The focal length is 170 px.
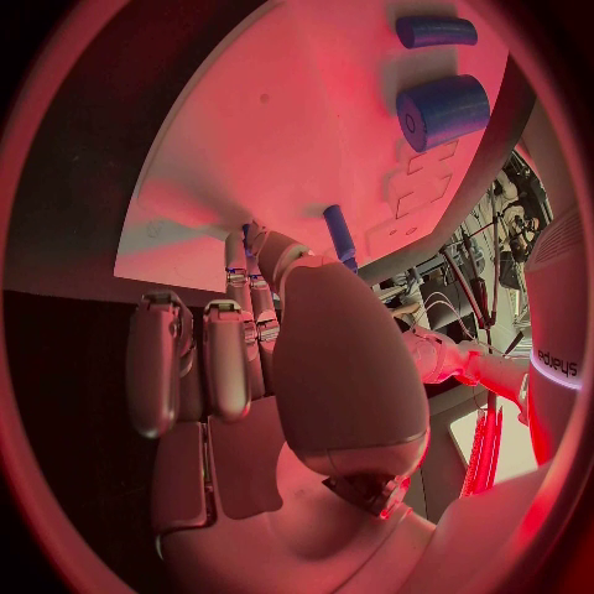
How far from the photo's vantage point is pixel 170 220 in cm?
10.2

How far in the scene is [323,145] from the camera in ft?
0.30

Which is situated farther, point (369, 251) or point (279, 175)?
point (369, 251)

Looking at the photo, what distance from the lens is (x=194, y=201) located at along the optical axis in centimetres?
9.8

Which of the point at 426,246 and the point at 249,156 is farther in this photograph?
the point at 426,246

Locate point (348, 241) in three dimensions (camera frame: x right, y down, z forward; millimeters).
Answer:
(45, -35, 126)

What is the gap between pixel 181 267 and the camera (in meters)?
0.16

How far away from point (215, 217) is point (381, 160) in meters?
0.14

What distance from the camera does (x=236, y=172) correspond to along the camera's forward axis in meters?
0.09

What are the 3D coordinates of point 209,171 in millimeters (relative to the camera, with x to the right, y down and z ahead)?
(-51, -62, 84)

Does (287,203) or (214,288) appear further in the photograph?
(214,288)

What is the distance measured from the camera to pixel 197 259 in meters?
0.16

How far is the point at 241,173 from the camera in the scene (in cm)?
9.5

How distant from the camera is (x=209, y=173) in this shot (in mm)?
85

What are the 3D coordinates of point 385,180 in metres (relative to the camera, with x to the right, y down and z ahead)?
(0.089, -0.089, 0.130)

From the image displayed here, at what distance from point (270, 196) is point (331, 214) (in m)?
0.05

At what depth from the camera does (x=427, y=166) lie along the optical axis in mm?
101

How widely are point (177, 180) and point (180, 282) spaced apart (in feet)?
0.45

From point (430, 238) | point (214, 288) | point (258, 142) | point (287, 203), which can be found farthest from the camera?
point (430, 238)

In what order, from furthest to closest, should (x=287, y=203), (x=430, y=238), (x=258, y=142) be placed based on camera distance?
(x=430, y=238) > (x=287, y=203) > (x=258, y=142)

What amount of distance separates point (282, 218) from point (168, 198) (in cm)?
9.6

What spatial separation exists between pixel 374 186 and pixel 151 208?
187 millimetres

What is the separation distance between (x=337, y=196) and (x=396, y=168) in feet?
0.20
